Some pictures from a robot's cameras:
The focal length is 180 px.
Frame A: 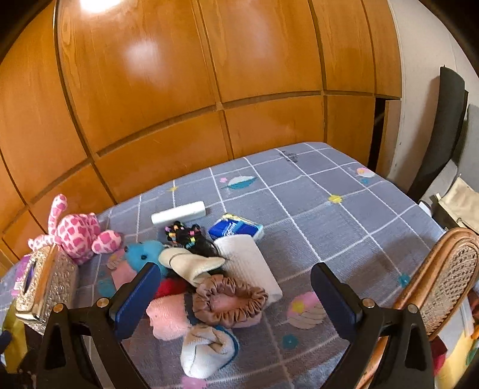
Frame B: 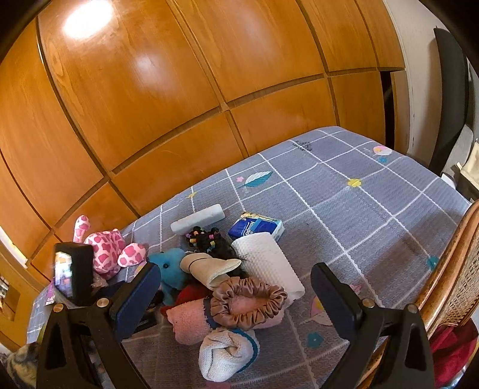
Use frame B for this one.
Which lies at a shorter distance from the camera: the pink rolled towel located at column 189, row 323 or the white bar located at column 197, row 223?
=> the pink rolled towel
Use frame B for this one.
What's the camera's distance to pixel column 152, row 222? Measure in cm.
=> approximately 45.7 cm
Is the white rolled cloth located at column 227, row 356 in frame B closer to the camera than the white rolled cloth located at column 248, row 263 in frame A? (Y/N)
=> Y
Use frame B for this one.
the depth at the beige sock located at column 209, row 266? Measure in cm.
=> approximately 19.6 cm
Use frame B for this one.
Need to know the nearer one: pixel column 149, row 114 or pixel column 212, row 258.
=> pixel column 212, row 258
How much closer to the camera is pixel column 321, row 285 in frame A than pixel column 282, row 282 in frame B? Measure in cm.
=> 9.7 cm
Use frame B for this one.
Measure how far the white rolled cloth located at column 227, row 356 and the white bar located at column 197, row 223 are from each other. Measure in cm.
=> approximately 23.8 cm
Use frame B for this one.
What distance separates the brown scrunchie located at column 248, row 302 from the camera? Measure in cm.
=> approximately 16.5 cm
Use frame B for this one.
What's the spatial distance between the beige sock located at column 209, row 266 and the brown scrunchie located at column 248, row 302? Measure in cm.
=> approximately 5.9 cm
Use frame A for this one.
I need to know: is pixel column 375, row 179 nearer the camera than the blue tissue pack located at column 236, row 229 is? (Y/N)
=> N
